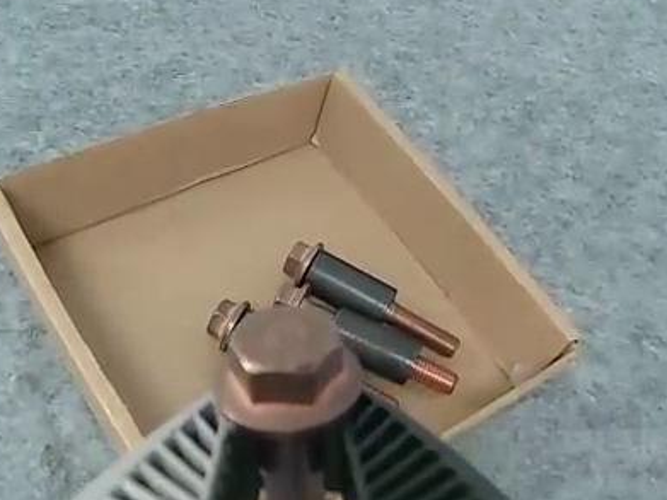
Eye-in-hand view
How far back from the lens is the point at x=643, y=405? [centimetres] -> approximately 29.4 centimetres
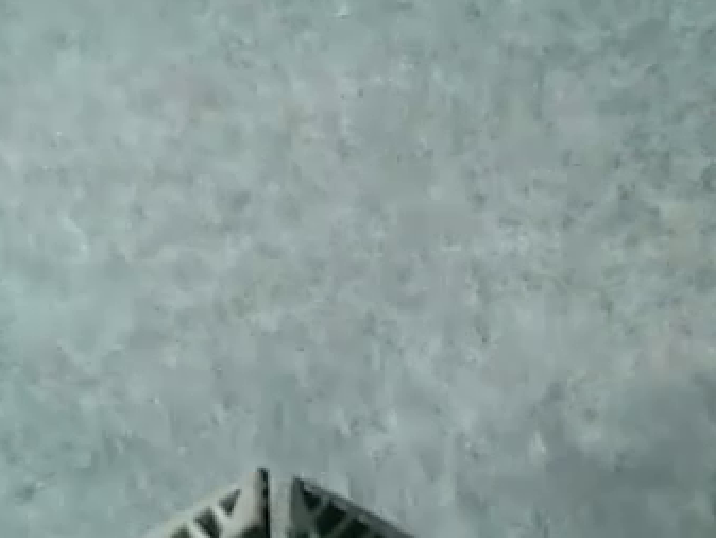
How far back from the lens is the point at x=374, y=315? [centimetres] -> approximately 30.0 centimetres
